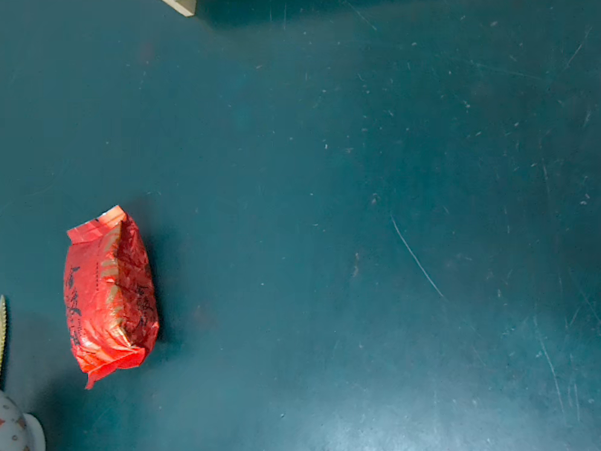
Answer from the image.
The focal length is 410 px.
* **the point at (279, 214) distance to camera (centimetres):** 26
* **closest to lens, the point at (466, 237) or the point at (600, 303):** point at (600, 303)
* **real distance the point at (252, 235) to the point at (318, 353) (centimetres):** 8
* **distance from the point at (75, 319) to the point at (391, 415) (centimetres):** 21
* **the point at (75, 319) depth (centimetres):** 30
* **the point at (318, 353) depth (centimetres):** 23
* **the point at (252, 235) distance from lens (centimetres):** 27
